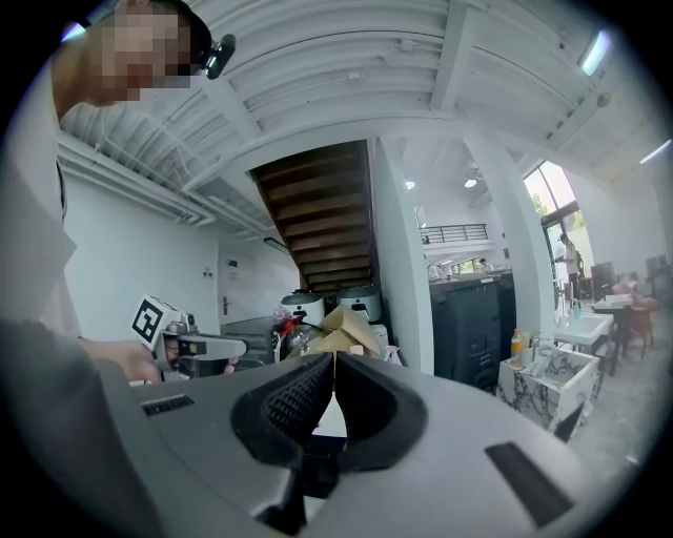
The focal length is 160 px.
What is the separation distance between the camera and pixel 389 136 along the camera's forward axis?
1.149 metres

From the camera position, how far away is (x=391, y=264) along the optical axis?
1.689 m

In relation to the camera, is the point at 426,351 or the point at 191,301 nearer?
the point at 426,351

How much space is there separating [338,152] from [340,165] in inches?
5.52

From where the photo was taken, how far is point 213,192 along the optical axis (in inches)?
65.46

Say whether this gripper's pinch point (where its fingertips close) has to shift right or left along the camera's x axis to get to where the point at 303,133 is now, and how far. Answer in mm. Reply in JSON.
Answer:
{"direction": "left", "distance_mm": 285}

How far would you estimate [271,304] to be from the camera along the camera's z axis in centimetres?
371.1

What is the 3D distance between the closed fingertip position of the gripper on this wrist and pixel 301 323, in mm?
1256

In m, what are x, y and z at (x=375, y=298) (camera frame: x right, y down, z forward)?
(0.454, 0.312, 1.838)

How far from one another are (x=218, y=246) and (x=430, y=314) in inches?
122.94

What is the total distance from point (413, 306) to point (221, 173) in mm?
2205

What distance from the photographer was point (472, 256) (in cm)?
587.6

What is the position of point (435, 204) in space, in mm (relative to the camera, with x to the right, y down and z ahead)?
(3930, -2739, 5479)

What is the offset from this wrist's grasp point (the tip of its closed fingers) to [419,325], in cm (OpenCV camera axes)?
(53.9, 29.1, 83.8)

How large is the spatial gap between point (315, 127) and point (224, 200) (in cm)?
162.1

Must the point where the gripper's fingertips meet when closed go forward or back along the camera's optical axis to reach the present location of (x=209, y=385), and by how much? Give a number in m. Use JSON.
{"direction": "back", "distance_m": 0.058}

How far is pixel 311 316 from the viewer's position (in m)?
1.789

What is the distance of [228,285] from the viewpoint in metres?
2.544

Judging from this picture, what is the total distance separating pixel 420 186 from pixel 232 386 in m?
6.246

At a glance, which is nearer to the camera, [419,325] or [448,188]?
[419,325]

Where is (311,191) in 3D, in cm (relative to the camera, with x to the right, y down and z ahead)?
(-30.3, -95.1, 173.2)

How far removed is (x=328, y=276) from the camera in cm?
293.2

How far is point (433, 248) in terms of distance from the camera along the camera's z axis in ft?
19.677

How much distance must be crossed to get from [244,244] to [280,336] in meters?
2.715

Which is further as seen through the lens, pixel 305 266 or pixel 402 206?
pixel 305 266

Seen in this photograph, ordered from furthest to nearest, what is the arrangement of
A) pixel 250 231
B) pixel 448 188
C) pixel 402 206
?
1. pixel 448 188
2. pixel 250 231
3. pixel 402 206

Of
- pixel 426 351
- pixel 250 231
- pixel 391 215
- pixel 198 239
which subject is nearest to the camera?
pixel 426 351
